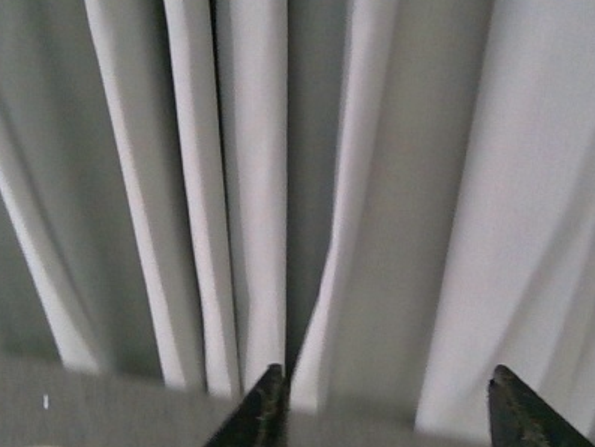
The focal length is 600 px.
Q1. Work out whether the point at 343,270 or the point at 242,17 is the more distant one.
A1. point at 343,270

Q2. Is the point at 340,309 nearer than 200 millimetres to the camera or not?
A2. Nope.

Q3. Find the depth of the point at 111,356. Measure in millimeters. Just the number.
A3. 537

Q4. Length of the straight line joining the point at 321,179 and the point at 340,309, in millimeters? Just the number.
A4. 107

